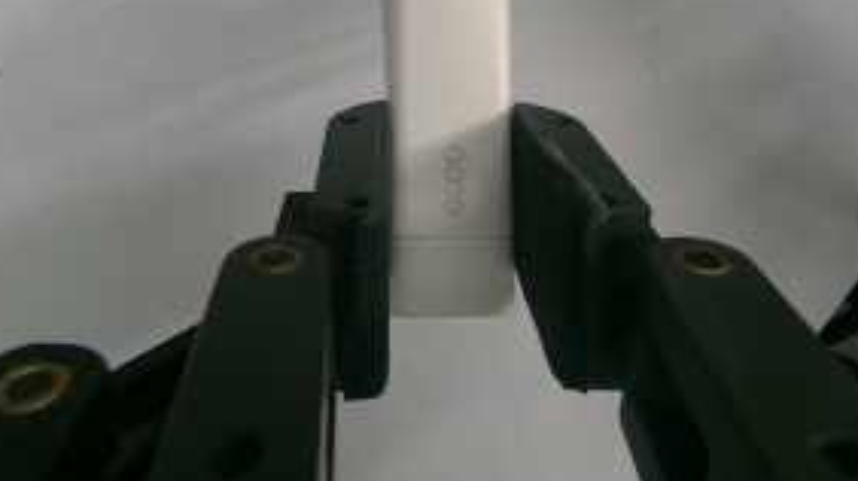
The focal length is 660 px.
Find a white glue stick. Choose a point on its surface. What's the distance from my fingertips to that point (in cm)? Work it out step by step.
Where the fingertips would meet: pixel (461, 199), depth: about 11.4 cm
White glue stick: pixel (451, 19), depth: about 10.1 cm
Forward = object depth - fingertip depth = 10.1 - 11.4 = -1.3 cm
Right of the fingertips: about -0.2 cm
Down from the fingertips: about -2.8 cm
Distance = sqrt(forward^2 + right^2 + down^2) = sqrt((-1.3)^2 + (-0.2)^2 + (-2.8)^2) = 3.1 cm
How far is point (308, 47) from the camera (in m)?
0.18
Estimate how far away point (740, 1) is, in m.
0.32
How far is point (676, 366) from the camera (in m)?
0.06
